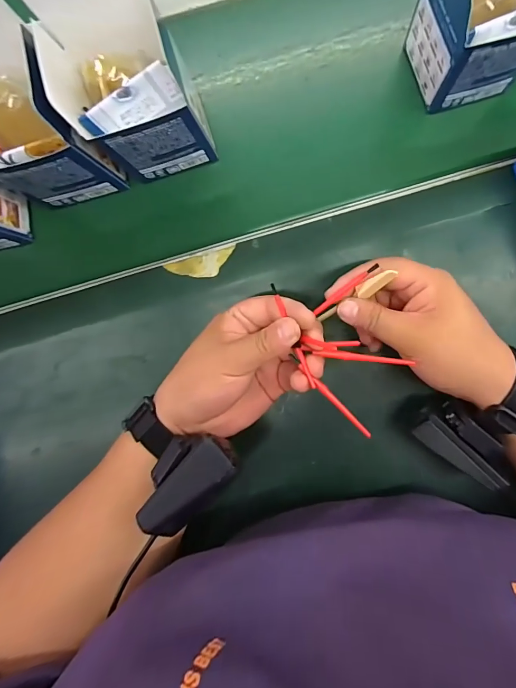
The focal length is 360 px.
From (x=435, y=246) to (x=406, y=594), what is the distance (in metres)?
0.253

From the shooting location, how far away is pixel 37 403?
0.380 meters

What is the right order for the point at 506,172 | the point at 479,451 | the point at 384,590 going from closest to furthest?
1. the point at 384,590
2. the point at 479,451
3. the point at 506,172

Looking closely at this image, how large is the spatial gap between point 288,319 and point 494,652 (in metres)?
0.198

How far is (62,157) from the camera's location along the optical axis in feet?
0.922

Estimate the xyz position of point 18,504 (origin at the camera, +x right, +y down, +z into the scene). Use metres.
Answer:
(-0.201, 0.126, 0.382)

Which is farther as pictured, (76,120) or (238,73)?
(238,73)

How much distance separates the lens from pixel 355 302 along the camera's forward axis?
265 millimetres

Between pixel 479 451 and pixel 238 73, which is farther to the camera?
pixel 238 73

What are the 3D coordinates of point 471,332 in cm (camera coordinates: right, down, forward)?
(15.1, -1.2, 24.2)

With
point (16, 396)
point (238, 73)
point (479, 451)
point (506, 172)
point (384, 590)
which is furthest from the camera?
point (16, 396)

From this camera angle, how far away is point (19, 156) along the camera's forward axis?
271mm

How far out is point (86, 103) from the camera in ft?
0.902

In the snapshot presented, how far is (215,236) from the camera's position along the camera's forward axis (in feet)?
1.415

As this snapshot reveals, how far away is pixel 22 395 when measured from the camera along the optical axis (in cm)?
38.0

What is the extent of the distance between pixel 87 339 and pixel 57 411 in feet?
0.225

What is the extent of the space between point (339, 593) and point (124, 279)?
29.4 centimetres

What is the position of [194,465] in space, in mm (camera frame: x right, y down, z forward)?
(-38, 73, 274)

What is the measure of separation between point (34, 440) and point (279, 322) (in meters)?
0.261

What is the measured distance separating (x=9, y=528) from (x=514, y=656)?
0.377 meters

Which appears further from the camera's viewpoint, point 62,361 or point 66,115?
point 62,361

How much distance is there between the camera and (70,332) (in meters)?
0.372

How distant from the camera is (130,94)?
0.834 feet
